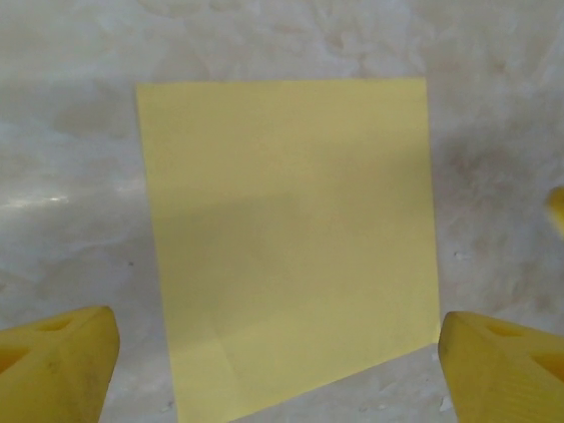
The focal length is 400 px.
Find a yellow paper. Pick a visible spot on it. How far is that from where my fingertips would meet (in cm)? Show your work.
Where the fingertips would meet: pixel (279, 329), depth ≈ 9.4 cm
Yellow paper: pixel (290, 187), depth ≈ 24.0 cm
Forward = object depth − fingertip depth = 24.0 − 9.4 = 14.6 cm
Right of the fingertips ≈ 0.8 cm
Down from the fingertips ≈ -3.3 cm
Total distance = √(forward² + right² + down²) = √(14.6² + 0.8² + (-3.3)²) = 15.0 cm
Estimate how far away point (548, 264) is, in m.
0.348
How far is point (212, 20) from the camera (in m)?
0.216
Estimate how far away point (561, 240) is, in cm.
35.4
